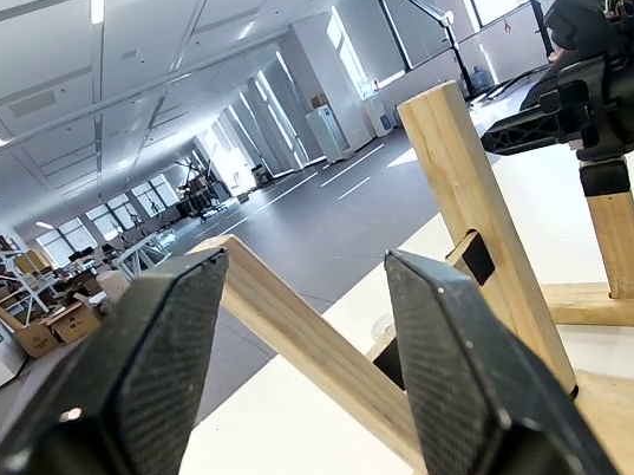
foreground pick, pixel <274, 381> vs pixel <169, 376> = pixel <169, 376>
extra depth of pixel <412, 242> over pixel <631, 233> = 14in
farther from camera (pixel <152, 330> vs pixel <595, 168>) = pixel <595, 168>
pixel <266, 372> observed depth = 19in
